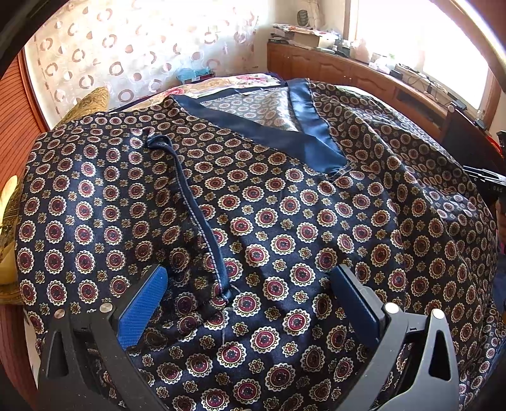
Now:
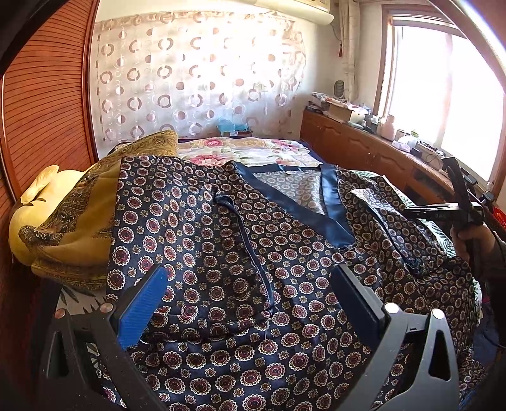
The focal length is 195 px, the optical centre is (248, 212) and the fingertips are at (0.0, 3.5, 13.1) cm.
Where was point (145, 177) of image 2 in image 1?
[54, 149]
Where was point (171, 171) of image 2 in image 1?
[90, 129]
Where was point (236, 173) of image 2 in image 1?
[176, 107]
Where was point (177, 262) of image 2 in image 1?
[95, 244]
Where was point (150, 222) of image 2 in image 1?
[53, 203]
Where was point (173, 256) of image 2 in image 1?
[89, 237]
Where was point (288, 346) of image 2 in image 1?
[262, 351]
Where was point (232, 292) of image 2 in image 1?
[171, 271]
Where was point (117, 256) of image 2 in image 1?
[21, 263]
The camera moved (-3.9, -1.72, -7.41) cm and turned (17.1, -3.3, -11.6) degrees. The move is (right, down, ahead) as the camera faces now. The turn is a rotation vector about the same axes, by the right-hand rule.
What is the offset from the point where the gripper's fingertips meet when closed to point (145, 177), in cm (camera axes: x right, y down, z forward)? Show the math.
In image 1: (54, 149)
Lens distortion: too large to triangulate
Depth by eye ≈ 20.5 cm
Right of the camera ≈ -12.2 cm
Down from the camera ≈ -4.0 cm
Offset = (right, down, depth) − fingertips = (-12.2, -4.0, 20.5) − (0.0, 3.5, 13.1) = (-12.2, -7.5, 7.4) cm
Between the fingers? no
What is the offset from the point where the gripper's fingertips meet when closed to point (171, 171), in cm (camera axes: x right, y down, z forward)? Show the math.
In image 1: (90, 129)
Lens distortion: too large to triangulate
Depth by eye ≈ 25.2 cm
Right of the camera ≈ -10.6 cm
Down from the camera ≈ -5.7 cm
Offset = (right, down, depth) − fingertips = (-10.6, -5.7, 25.2) − (0.0, 3.5, 13.1) = (-10.6, -9.2, 12.1) cm
Between the fingers? no
